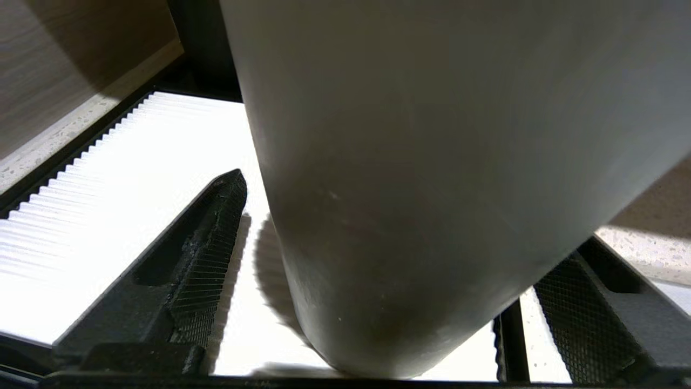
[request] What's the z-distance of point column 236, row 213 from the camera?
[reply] 11.9 cm
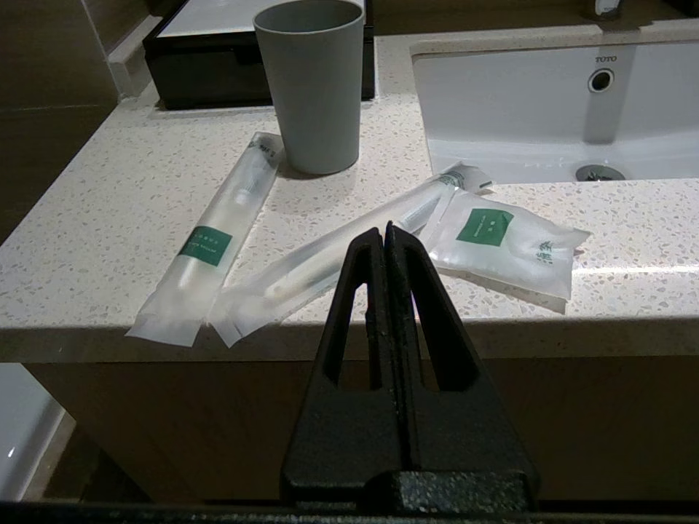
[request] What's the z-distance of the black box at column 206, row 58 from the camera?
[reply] 43.6 cm
